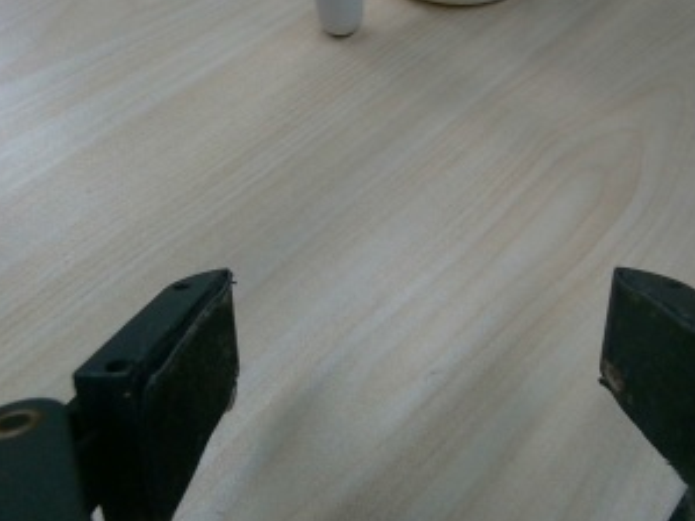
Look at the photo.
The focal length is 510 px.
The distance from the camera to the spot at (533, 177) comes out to 155 millimeters.
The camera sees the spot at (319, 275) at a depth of 141 millimeters.
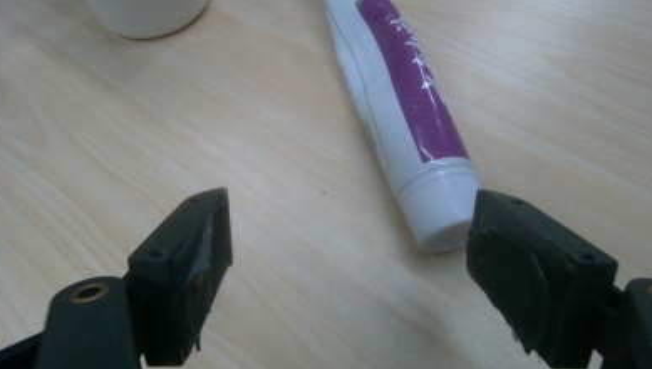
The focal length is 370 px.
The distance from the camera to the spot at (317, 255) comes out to 138 millimeters.
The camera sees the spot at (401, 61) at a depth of 147 millimeters.
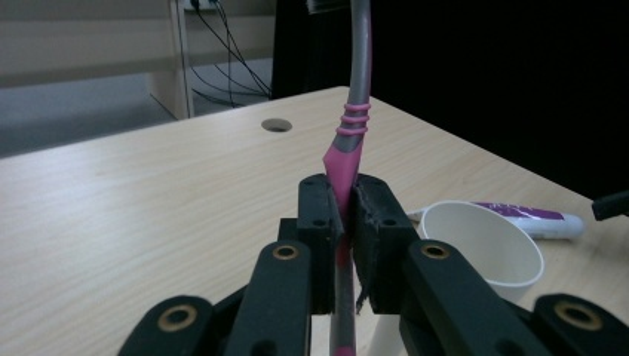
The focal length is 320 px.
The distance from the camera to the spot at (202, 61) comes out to 1642 millimeters.
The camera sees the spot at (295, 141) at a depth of 484 millimeters.
